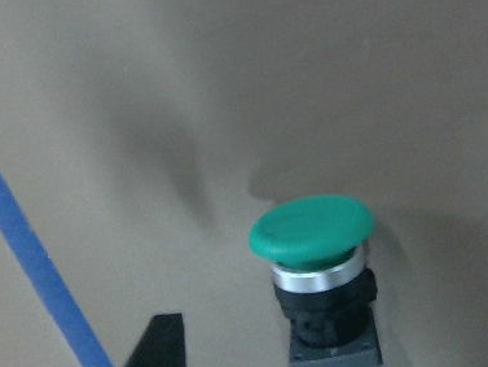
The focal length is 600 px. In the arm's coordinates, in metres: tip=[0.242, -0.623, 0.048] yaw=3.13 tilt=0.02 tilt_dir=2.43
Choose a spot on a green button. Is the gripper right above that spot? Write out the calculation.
Green button: at (310, 232)
Spot straight below the gripper: (364, 294)
Error right in the image: about -0.015 m
Error up in the image: about 0.020 m
Image right, in the arm's axes = (cos(yaw), sin(yaw)) = (cos(3.13), sin(3.13)) = (-1.000, 0.012)
Image up, in the arm's axes = (-sin(yaw), cos(yaw)) = (-0.012, -1.000)
Move = error right * image right + error up * image up = -0.015 * (-1.000, 0.012) + 0.020 * (-0.012, -1.000) = (0.015, -0.020) m
Goal = tip + move = (0.242, -0.623) + (0.015, -0.020) = (0.257, -0.643) m
Length of the move = sqrt(0.015^2 + (-0.020)^2) = 0.025 m
Lined up (within 0.02 m)? 0.025 >= 0.02, so no
